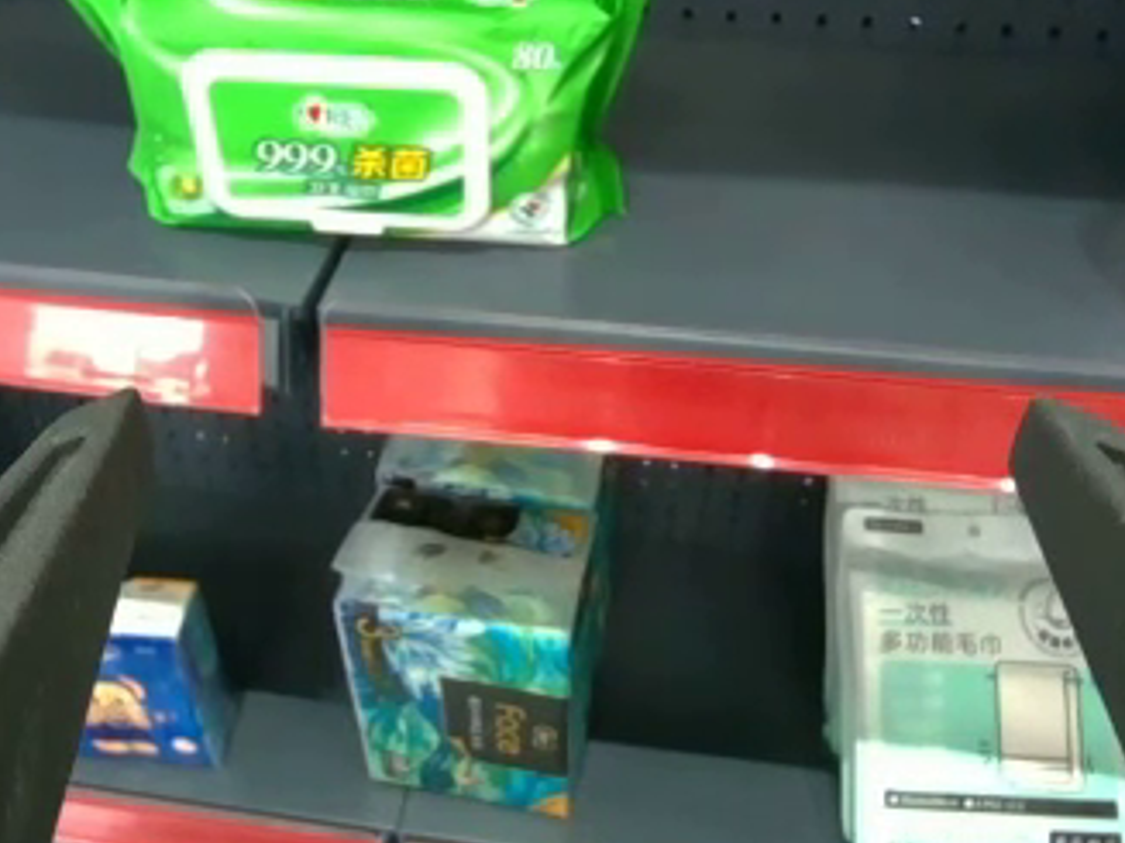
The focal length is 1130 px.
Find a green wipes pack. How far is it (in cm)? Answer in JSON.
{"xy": [342, 94], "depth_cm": 41.6}
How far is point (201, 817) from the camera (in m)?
0.691
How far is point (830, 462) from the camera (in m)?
0.427
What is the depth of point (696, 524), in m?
0.816
